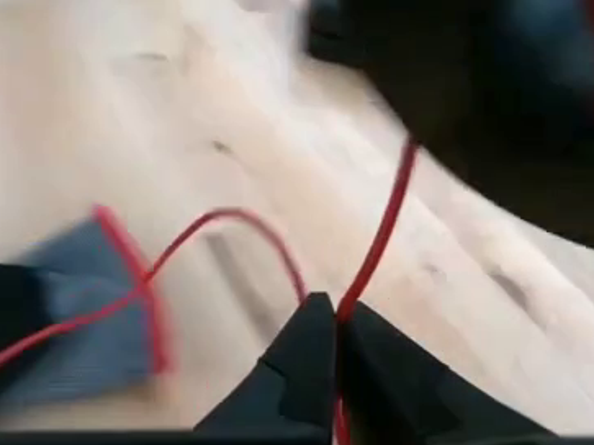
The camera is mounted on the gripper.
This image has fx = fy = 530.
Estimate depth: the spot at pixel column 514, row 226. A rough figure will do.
Approximately 12 in
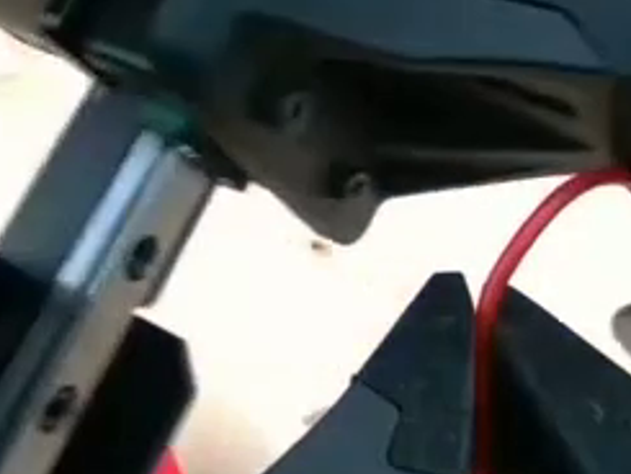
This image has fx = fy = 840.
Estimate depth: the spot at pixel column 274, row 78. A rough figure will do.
Approximately 4 in
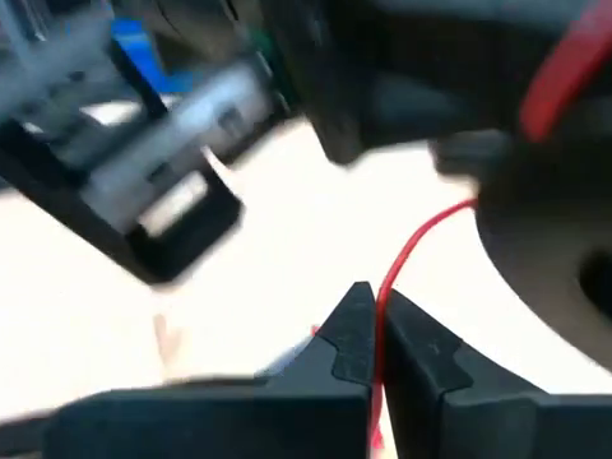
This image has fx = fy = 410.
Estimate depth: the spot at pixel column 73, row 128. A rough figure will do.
Approximately 4 in
